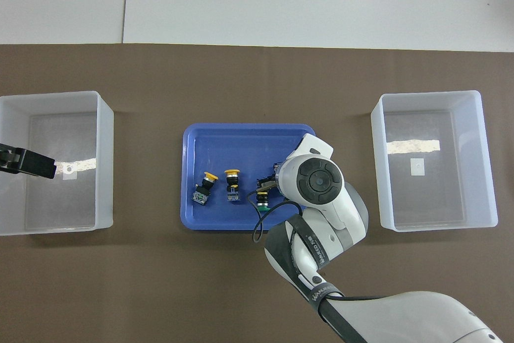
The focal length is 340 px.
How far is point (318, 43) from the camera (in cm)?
93.6
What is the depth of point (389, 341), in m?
0.403
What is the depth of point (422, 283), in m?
0.850
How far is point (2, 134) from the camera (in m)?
0.808
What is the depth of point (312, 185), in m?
0.512
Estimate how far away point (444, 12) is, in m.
0.955
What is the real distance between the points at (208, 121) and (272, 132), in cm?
17.1
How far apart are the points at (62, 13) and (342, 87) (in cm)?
80.2
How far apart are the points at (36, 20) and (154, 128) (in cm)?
46.0
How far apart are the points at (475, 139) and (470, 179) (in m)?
0.107
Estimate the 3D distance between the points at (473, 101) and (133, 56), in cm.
88.8
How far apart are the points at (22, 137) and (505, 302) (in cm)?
129.3
